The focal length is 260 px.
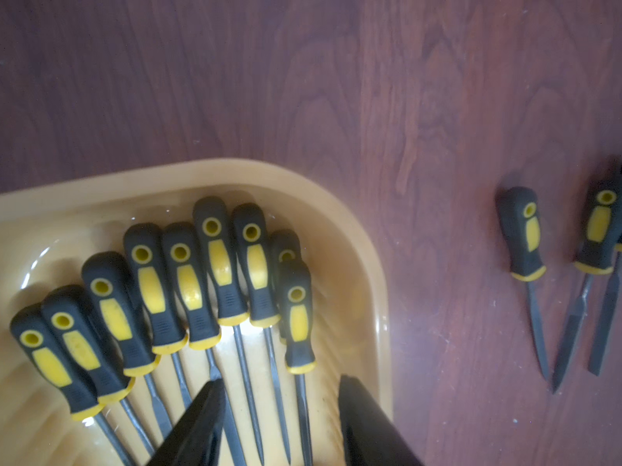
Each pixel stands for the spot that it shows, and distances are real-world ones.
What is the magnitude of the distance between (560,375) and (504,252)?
137 millimetres

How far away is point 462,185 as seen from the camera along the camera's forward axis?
0.167 metres

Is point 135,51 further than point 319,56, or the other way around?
point 319,56

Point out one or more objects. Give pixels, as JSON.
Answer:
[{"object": "storage box", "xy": [199, 170]}]

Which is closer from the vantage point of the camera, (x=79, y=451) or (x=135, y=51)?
(x=135, y=51)

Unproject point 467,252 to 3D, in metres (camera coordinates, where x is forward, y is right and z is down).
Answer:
(0.182, 0.101, 0.012)

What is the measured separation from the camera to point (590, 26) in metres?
0.162

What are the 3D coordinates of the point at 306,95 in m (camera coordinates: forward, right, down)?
(0.129, -0.003, -0.063)

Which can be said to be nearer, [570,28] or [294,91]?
[294,91]

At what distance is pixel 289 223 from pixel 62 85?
112mm

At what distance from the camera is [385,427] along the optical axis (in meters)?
0.069

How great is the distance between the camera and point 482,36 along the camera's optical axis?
14.7 centimetres

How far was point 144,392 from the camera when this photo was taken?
139mm

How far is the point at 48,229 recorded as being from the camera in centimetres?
10.2

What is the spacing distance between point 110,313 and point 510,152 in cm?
23.2

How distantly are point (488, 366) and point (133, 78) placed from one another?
29.0 cm

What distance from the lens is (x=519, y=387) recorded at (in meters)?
0.235

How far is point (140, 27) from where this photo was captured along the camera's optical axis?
10.4cm
